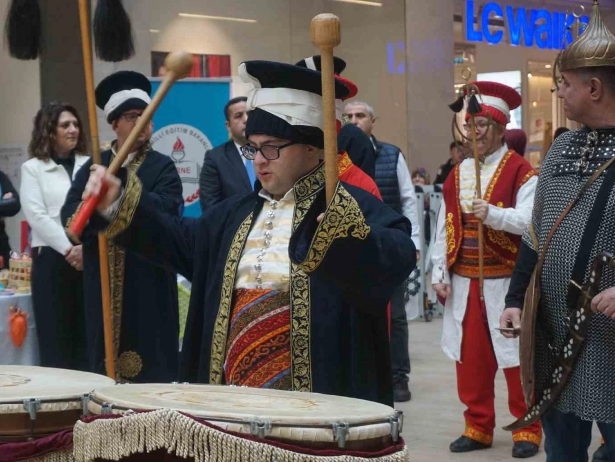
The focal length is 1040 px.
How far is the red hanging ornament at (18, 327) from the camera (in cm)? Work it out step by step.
Edges: (17, 306), (17, 348)
True span ≈ 23.1 cm
Span in the image = 348 - 306 = 42 px
Distance from the camera = focal length × true span / span in the image = 1040 × 23.1 / 42 = 572.0 cm
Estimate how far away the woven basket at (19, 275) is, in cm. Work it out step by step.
Edges: (19, 258), (19, 290)
True span ≈ 18.9 cm
Span in the image = 290 - 258 = 32 px
Distance from the camera = focal length × true span / span in the image = 1040 × 18.9 / 32 = 614.2 cm
